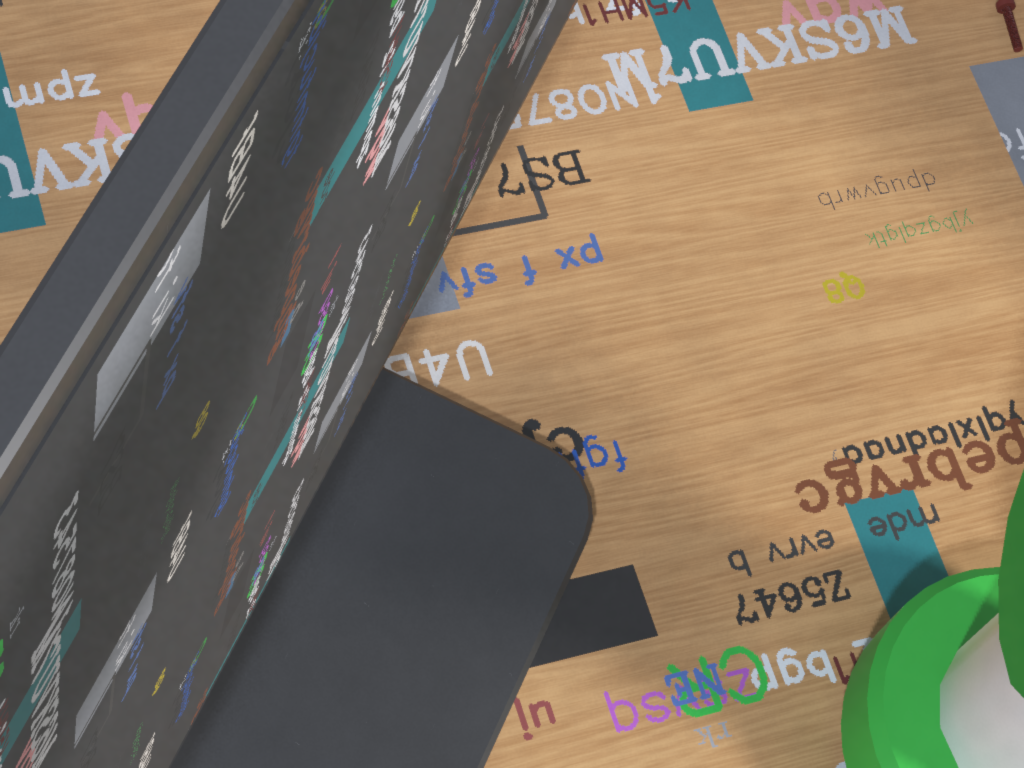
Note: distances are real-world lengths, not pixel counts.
Between the spot at pixel (145, 517) and the spot at pixel (226, 378), what's the distance? roughly 0.029 m
How far is the bolt at (1010, 22) to the spot at pixel (489, 436)? Somewhere around 0.291 m.
What is the depth value of the spot at pixel (226, 378)? Estimated at 0.376 m.
